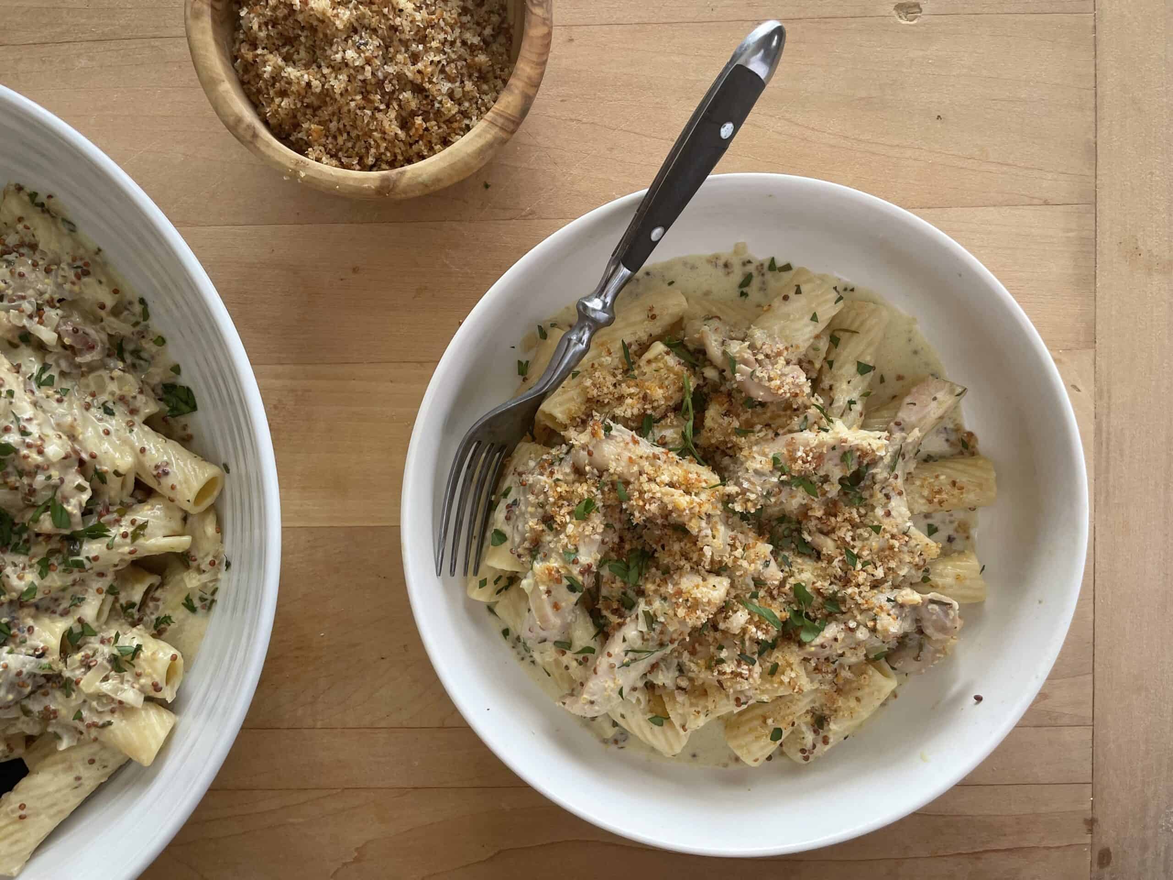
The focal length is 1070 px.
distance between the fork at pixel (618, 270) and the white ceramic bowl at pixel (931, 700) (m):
0.183
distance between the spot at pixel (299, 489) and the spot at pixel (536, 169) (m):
0.138
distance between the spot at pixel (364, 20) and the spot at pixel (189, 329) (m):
0.111
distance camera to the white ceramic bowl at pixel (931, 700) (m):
0.368
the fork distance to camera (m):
0.332
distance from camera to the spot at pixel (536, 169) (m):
0.371
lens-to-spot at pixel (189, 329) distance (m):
0.337
